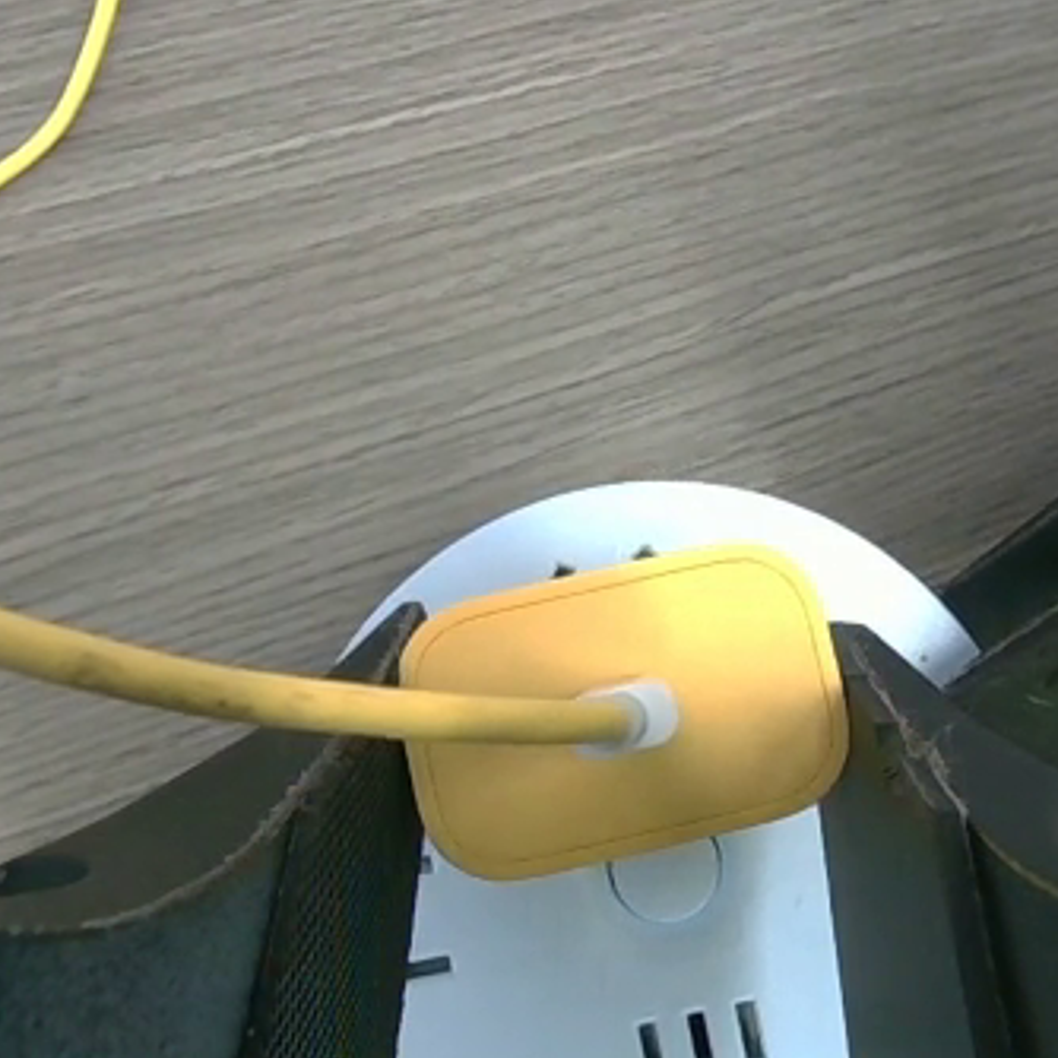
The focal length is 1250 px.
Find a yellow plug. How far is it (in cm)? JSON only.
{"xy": [711, 638], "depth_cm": 12.0}
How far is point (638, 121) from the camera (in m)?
0.223
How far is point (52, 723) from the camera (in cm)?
18.1
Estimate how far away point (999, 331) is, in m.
0.228
